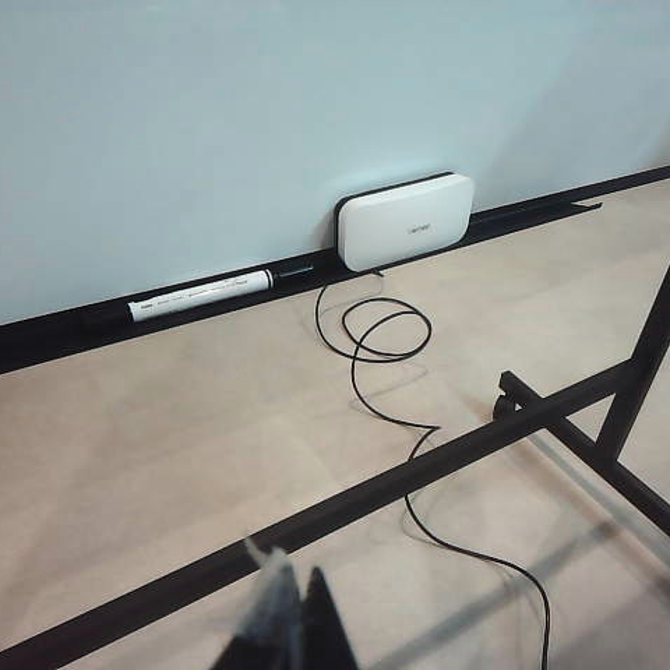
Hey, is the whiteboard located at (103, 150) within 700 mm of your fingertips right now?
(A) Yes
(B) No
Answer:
A
